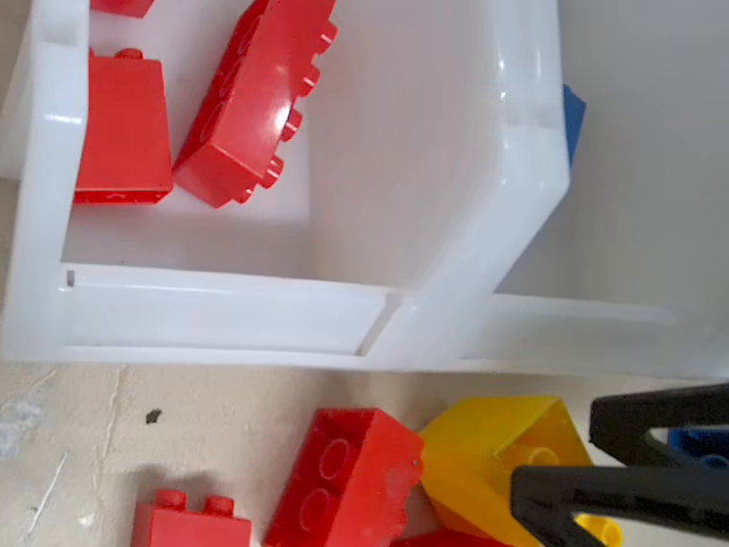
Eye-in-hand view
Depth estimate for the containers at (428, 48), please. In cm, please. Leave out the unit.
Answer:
20.0
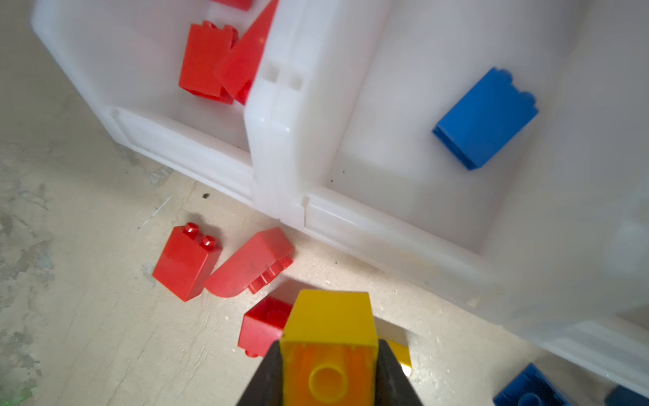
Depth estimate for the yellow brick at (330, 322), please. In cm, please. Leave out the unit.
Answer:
9.5
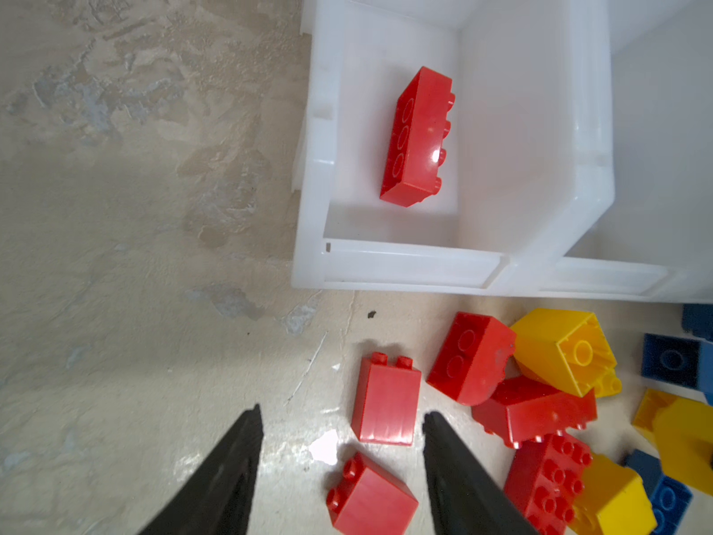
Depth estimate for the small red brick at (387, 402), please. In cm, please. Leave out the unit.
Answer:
16.6
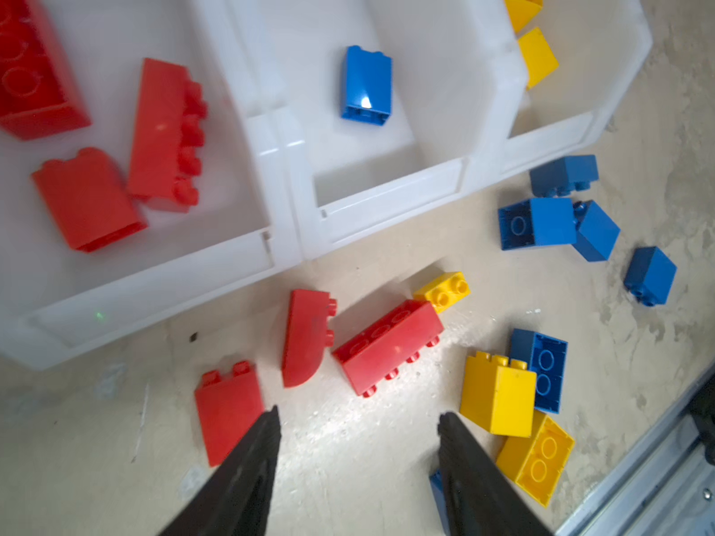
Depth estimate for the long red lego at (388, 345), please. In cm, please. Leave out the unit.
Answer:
17.1
